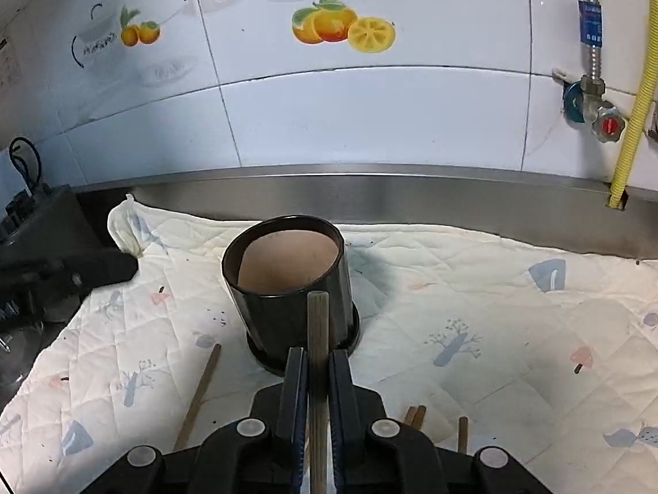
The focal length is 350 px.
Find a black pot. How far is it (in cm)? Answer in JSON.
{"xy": [270, 278], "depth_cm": 32.4}
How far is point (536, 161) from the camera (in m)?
0.31
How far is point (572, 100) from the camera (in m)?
0.24
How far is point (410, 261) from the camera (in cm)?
38.7
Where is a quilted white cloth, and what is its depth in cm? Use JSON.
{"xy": [572, 361], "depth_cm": 26.3}
